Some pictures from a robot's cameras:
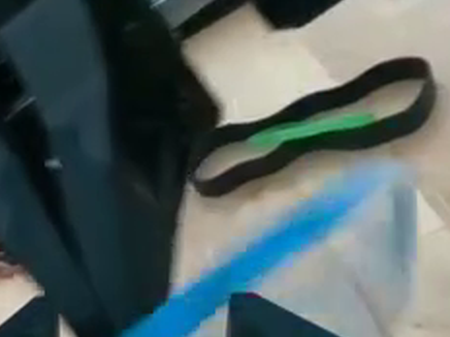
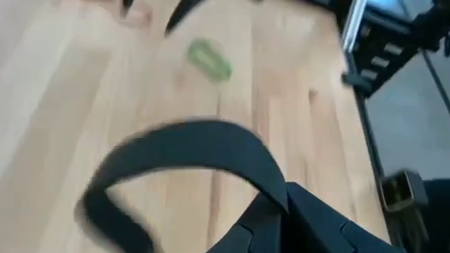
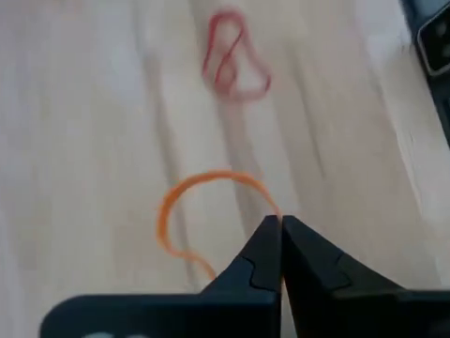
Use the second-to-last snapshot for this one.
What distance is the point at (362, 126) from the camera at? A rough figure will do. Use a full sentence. Along the camera's viewing axis, the point at (362, 126) is 47 centimetres out.
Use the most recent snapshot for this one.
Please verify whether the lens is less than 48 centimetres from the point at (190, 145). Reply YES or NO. YES
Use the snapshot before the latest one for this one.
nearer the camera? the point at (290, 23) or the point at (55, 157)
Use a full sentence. Checking the point at (290, 23) against the point at (55, 157), the one with less depth is the point at (55, 157).
